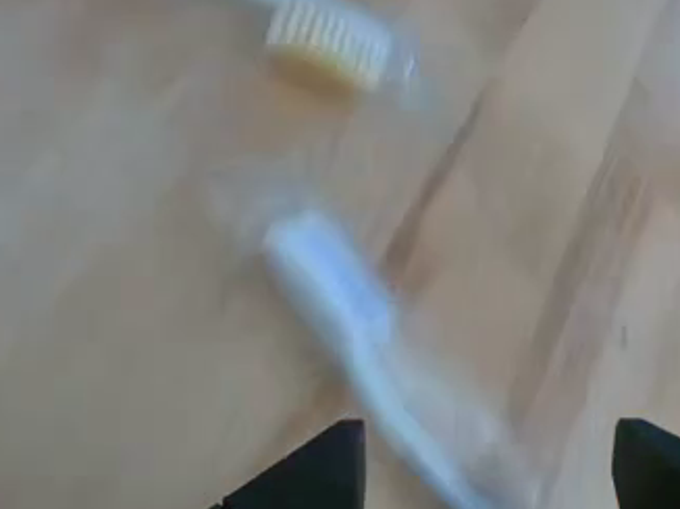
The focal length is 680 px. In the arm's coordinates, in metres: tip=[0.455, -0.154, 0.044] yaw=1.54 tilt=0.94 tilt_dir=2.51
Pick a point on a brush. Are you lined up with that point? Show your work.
Brush: at (441, 433)
Spot straight below the gripper: (350, 475)
Offset right in the picture ≈ 0.023 m
Offset up in the picture ≈ 0.012 m
Picture right, in the arm's axes = (cos(yaw), sin(yaw)) = (cos(1.54), sin(1.54)) = (0.031, 1.000)
Picture up, in the arm's axes = (-sin(yaw), cos(yaw)) = (-1.000, 0.031)
Move = offset right * picture right + offset up * picture up = 0.023 * (0.031, 1.000) + 0.012 * (-1.000, 0.031) = (-0.011, 0.023) m
New position = tip + move = (0.455, -0.154) + (-0.011, 0.023) = (0.444, -0.131) m
Length of the move = sqrt((-0.011)^2 + 0.023^2) = 0.025 m
Lined up (within 0.02 m)? 0.025 >= 0.02, so no
